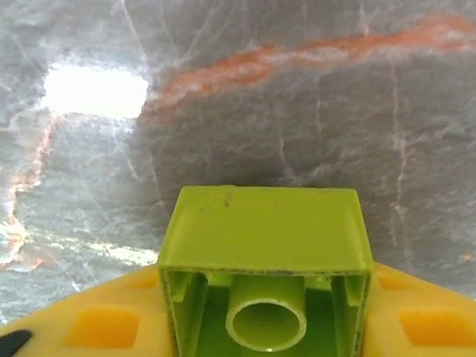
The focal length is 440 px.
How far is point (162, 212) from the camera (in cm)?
9.1
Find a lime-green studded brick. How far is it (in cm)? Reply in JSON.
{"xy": [265, 267], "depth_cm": 6.6}
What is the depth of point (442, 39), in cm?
7.2
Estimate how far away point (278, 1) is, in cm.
7.0
